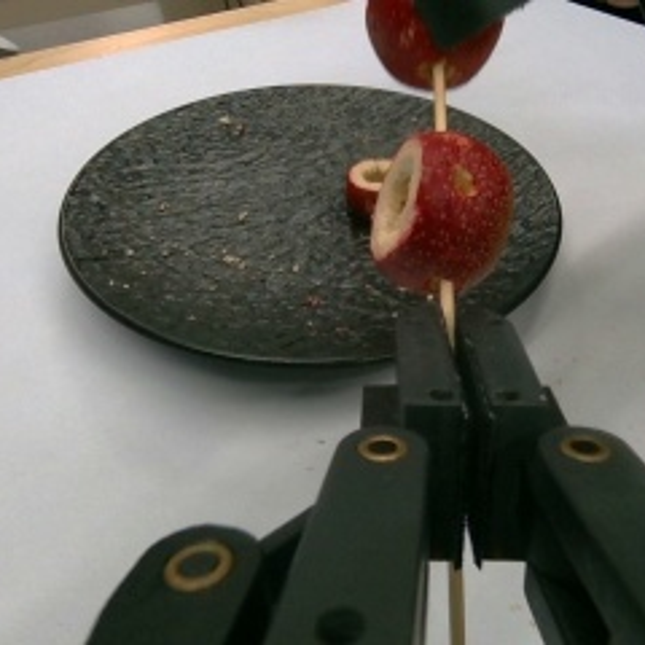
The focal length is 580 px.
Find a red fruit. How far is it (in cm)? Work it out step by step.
Pixel: (442, 210)
Edges: (418, 291), (469, 138)
Apparent span = sqrt((469 - 418)^2 + (291 - 138)^2) = 161 px
Physical span ≈ 3.2 cm
Distance from the camera = focal length * physical span / apparent span = 580 * 3.2 / 161 = 11.5 cm
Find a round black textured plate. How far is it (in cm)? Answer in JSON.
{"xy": [216, 248], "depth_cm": 23.7}
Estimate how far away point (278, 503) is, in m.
0.171
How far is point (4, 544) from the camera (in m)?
0.159
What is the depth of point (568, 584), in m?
0.068
